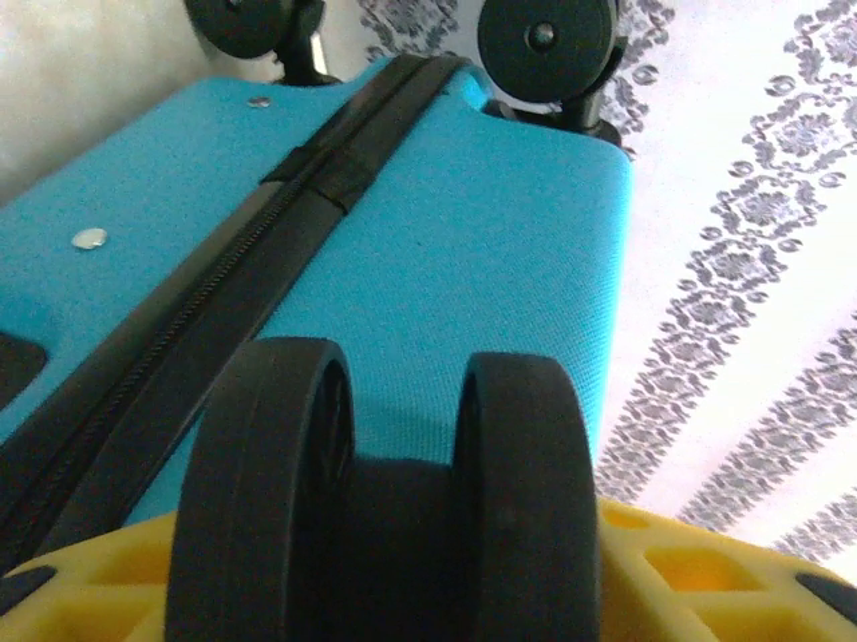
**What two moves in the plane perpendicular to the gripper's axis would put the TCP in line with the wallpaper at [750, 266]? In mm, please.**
265 mm right and 71 mm down.

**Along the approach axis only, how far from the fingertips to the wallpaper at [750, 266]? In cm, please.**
33.4 cm.

